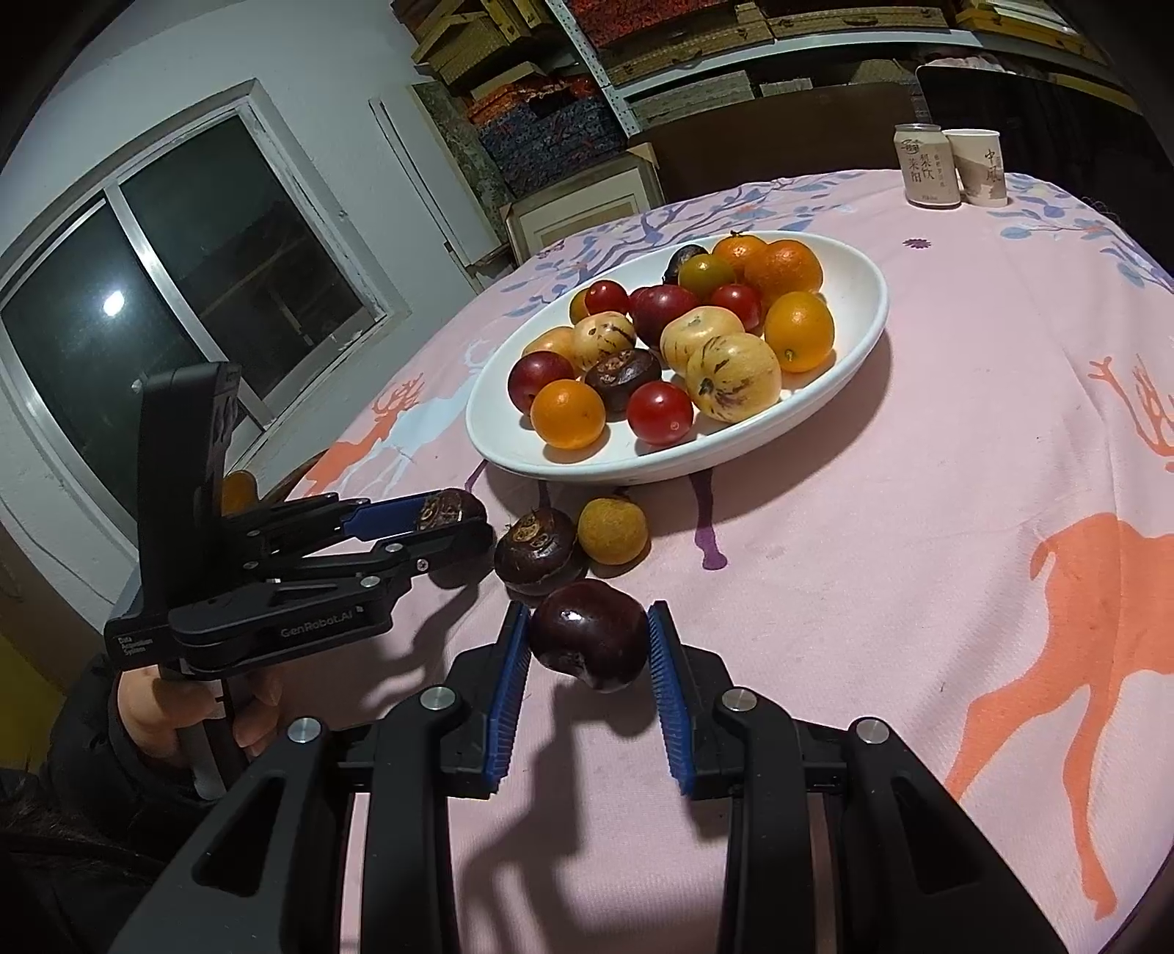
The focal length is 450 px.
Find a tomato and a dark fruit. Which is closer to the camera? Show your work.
Tomato: at (658, 409), depth ~ 18.8 cm
Dark fruit: at (588, 630), depth ~ 11.0 cm
Depths: 11.0 < 18.8
Closer: dark fruit
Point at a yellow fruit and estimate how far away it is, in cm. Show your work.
Location: (613, 528)
Edges: (577, 531), (648, 531)
Size in pixels = 648 - 577 = 71 px
Physical size ~ 2.7 cm
Depth = focal length * physical size / size in pixels = 450 * 2.7 / 71 = 17.1 cm
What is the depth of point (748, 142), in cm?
94.1
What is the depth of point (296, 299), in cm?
113.7
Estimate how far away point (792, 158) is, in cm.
91.1
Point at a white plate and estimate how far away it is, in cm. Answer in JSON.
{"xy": [850, 299], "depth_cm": 20.1}
